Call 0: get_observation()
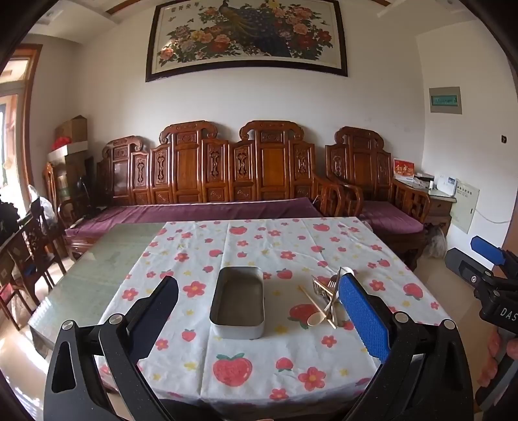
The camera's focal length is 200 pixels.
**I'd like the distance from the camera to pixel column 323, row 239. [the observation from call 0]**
2.6 ft

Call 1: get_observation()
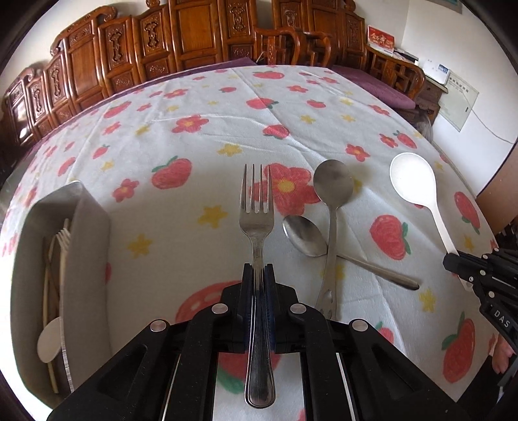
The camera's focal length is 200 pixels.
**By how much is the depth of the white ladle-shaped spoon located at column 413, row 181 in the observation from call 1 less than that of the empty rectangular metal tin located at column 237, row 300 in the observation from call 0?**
1.1 ft

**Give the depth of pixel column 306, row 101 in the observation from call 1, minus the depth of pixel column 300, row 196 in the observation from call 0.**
-4.3 ft

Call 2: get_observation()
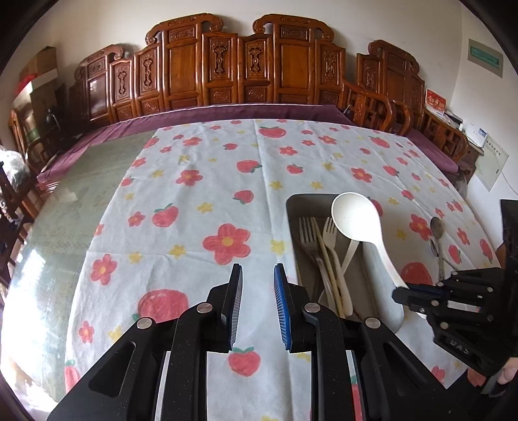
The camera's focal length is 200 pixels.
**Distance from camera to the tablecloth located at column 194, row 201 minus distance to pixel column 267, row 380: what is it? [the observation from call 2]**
0.6 ft

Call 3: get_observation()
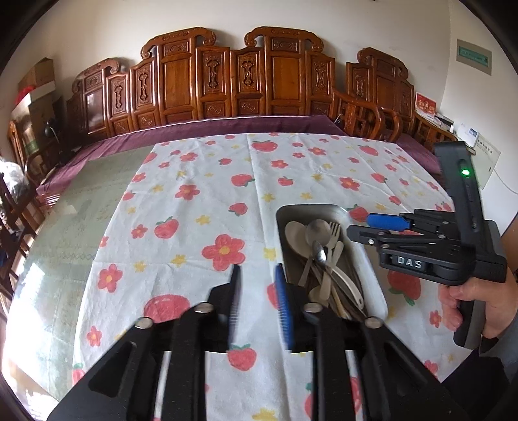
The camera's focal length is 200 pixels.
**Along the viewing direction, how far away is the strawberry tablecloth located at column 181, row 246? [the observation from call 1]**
0.5 ft

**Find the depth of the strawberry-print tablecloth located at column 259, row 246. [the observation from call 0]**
2.5 ft

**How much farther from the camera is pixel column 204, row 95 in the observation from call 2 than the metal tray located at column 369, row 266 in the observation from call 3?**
2.6 ft

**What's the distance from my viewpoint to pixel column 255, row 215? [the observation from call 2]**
1.1 ft

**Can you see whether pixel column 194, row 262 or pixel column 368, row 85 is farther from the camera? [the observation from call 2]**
Pixel column 368, row 85

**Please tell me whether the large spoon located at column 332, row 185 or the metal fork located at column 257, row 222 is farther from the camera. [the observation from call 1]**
The large spoon

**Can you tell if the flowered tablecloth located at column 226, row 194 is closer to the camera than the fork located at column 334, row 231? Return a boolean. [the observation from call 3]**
False

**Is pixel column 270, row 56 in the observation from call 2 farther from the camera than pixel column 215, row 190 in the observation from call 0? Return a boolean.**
False

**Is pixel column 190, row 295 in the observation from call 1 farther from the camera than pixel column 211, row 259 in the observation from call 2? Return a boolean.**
False

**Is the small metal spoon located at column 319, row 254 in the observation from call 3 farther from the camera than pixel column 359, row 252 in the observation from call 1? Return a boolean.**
True

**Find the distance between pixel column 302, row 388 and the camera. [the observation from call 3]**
0.6 ft

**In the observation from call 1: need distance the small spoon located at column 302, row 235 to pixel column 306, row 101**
0.9 ft

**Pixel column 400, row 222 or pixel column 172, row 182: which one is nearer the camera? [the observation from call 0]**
Pixel column 400, row 222

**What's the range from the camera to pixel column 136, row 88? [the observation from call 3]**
3.1 ft

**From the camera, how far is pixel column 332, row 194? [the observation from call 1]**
0.6 ft

